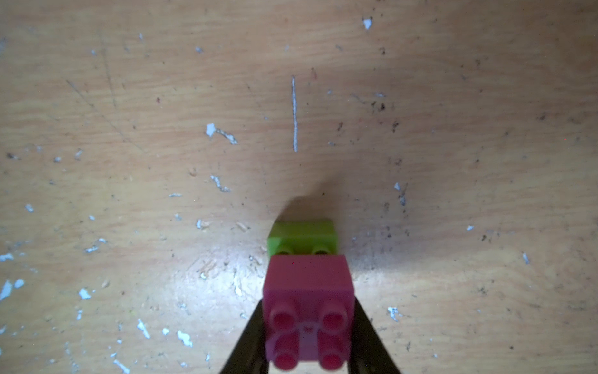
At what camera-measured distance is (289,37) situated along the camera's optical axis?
0.10 m

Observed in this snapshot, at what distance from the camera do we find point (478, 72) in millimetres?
100

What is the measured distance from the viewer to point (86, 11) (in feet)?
0.33

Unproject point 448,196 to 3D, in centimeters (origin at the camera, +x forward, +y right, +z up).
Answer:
(11.0, 7.6, -0.5)

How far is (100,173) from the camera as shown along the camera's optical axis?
0.11m

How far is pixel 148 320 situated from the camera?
12.6 cm

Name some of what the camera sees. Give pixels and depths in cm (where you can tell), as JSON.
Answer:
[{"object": "pink lego brick", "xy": [306, 303], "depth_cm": 6.8}, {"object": "green brick", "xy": [302, 235]}]

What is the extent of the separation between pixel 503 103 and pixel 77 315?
0.825 ft

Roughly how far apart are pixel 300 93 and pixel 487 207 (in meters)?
0.11

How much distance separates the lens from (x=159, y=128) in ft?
0.35

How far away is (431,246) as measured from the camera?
11.5cm

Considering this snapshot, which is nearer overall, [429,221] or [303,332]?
[303,332]

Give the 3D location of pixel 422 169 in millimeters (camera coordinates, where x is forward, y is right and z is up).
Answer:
(108, 62, 8)

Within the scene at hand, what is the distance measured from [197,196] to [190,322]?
0.230 ft

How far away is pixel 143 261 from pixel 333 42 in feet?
0.47

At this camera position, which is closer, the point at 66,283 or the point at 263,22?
the point at 263,22

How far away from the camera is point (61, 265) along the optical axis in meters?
0.12
